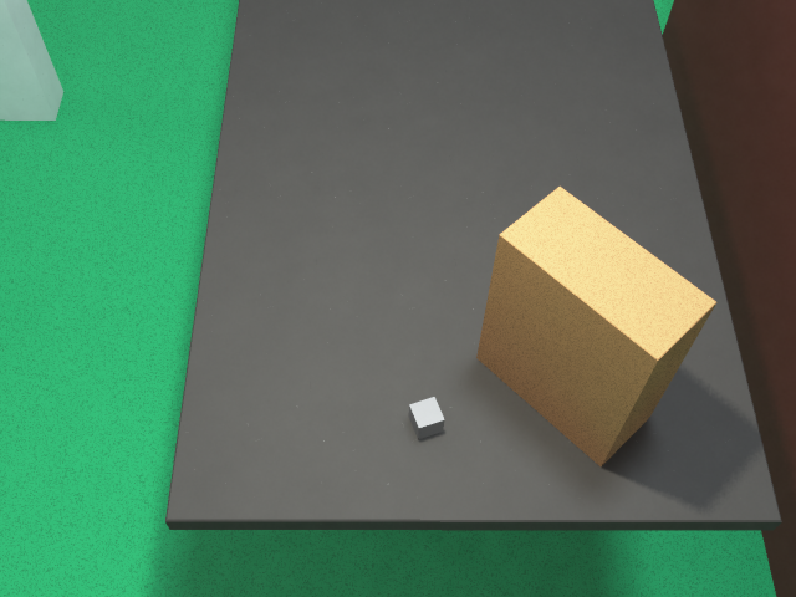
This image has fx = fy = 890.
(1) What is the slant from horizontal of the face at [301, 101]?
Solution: 0 degrees
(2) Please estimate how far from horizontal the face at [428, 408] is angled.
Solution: 0 degrees
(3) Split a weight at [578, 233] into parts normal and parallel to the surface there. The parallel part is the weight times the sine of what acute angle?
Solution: 0 degrees
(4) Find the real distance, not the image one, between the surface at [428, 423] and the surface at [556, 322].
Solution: 7.7 inches
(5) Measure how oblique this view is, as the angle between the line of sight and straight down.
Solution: 33 degrees
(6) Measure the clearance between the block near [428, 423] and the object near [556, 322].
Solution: 3.3 inches
